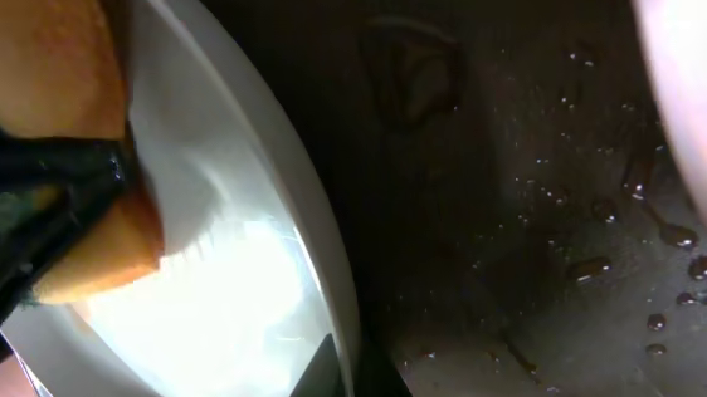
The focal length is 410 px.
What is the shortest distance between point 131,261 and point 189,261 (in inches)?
0.62

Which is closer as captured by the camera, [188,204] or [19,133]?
[19,133]

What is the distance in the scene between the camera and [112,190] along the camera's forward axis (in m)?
0.107

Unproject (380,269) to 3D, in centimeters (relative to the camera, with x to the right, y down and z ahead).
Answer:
(0.6, 1.6, 9.0)

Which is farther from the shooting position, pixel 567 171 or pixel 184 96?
pixel 184 96

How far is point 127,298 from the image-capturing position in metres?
0.154

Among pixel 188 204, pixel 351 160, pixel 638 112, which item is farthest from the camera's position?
pixel 188 204

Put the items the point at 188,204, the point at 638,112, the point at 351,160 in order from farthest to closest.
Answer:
the point at 188,204 → the point at 351,160 → the point at 638,112

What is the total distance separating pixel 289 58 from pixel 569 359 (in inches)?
3.12

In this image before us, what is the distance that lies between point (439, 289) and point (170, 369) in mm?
130

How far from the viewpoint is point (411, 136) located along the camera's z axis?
0.075 meters

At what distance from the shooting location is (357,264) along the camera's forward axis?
0.093 metres

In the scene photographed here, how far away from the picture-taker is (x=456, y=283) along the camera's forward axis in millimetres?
82

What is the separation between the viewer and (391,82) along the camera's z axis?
2.90 inches

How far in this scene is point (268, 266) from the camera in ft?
0.345

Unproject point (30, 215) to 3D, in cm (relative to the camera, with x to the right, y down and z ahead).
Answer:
(-7.6, 0.4, 9.4)

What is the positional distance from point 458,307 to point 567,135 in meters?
0.040

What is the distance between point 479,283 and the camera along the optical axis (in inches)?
3.13

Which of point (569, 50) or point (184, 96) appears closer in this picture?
point (569, 50)

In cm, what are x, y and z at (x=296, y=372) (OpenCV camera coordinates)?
(-1.7, 5.0, 11.7)

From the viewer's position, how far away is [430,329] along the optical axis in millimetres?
89

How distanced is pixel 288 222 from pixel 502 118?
0.052 m

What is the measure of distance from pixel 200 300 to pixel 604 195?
0.115 m
